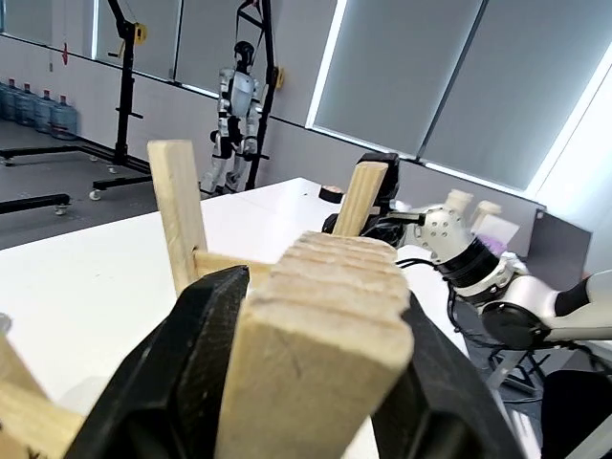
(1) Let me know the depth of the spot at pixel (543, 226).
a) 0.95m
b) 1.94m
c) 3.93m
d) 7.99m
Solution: a) 0.95m
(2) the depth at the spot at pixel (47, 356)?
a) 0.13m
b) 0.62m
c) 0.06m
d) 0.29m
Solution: d) 0.29m
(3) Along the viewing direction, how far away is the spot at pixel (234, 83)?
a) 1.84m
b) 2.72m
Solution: a) 1.84m
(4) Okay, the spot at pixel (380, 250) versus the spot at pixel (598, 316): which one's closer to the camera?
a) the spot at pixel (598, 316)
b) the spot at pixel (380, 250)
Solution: b) the spot at pixel (380, 250)
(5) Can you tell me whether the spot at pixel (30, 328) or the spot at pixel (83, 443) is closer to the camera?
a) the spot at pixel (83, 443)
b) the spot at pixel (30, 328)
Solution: a) the spot at pixel (83, 443)
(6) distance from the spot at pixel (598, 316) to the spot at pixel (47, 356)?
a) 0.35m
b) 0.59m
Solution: b) 0.59m
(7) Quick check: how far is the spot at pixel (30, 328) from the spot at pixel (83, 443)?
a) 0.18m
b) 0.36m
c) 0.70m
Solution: b) 0.36m
